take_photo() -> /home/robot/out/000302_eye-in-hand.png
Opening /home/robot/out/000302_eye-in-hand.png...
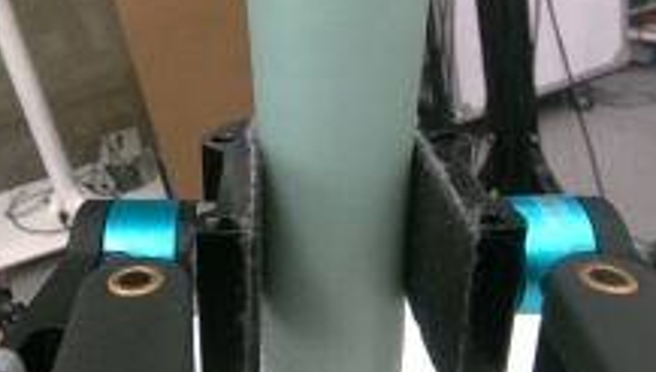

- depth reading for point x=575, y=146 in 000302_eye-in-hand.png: 2.22 m.
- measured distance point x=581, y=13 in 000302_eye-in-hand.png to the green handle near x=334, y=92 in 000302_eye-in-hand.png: 2.49 m.
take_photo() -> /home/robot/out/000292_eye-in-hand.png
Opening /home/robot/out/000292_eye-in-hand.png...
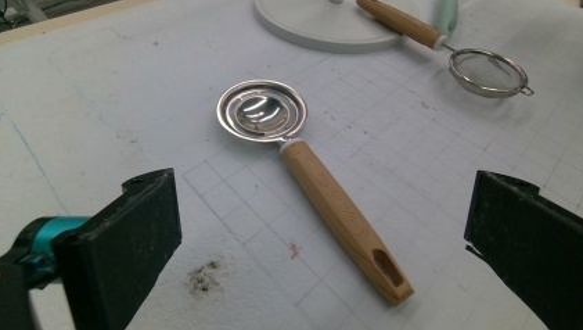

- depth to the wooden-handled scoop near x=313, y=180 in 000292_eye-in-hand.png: 0.20 m.
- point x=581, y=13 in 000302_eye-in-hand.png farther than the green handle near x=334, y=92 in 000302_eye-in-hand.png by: 2.26 m.
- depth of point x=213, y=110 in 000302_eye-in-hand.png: 1.95 m.
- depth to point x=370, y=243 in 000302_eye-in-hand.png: 0.10 m.
